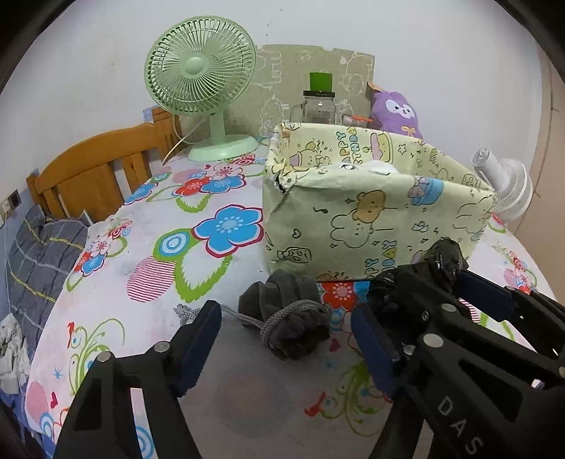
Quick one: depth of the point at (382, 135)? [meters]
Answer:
The point at (382, 135) sits about 0.222 m away.
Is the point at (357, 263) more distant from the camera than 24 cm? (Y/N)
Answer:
N.
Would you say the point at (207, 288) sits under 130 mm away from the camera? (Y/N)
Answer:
N.
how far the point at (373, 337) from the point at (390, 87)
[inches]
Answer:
Roughly 27.2 in in a straight line.
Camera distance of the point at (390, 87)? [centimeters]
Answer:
Close to 45.4 cm.
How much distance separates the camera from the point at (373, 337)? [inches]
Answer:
Around 2.9 in.
